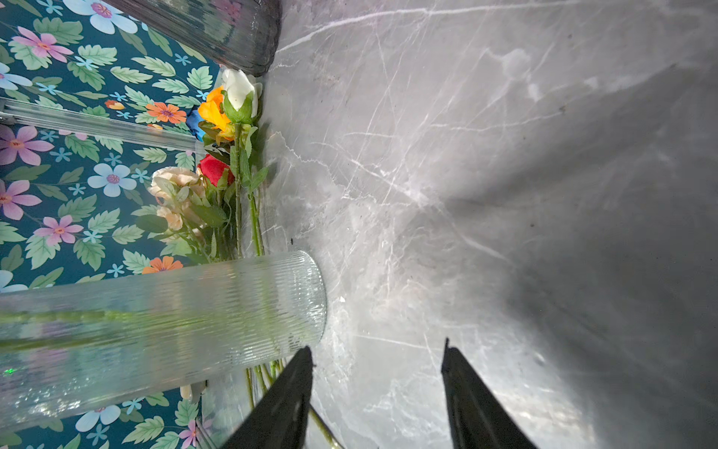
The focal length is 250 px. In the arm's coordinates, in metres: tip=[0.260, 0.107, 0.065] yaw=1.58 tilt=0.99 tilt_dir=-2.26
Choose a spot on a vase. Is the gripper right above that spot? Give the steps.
Vase: at (101, 343)
Where the gripper would land: (452, 328)
Gap right in the picture ≈ -0.143 m
Gap up in the picture ≈ -0.012 m
Picture right, in the arm's axes = (cos(yaw), sin(yaw)) = (cos(1.58), sin(1.58)) = (-0.009, 1.000)
Picture up, in the arm's axes = (-sin(yaw), cos(yaw)) = (-1.000, -0.009)
Move = gap right · picture right + gap up · picture up = -0.143 · (-0.009, 1.000) + (-0.012) · (-1.000, -0.009) = (0.013, -0.143) m
Target = tip + move = (0.260, 0.107) + (0.013, -0.143) = (0.273, -0.036) m
Distance to move = √(0.013² + (-0.143)²) = 0.144 m
Lined up (within 0.02 m)? 0.144 ≥ 0.02, so no
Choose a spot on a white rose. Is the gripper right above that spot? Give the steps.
White rose: at (240, 83)
Where the gripper would land: (452, 328)
Gap right in the picture ≈ -0.257 m
Gap up in the picture ≈ 0.227 m
Picture right, in the arm's axes = (cos(yaw), sin(yaw)) = (cos(1.58), sin(1.58)) = (-0.009, 1.000)
Picture up, in the arm's axes = (-sin(yaw), cos(yaw)) = (-1.000, -0.009)
Move = gap right · picture right + gap up · picture up = -0.257 · (-0.009, 1.000) + 0.227 · (-1.000, -0.009) = (-0.225, -0.259) m
Target = tip + move = (0.260, 0.107) + (-0.225, -0.259) = (0.035, -0.152) m
Distance to move = √((-0.225)² + (-0.259)²) = 0.343 m
Lined up (within 0.02 m)? 0.343 ≥ 0.02, so no
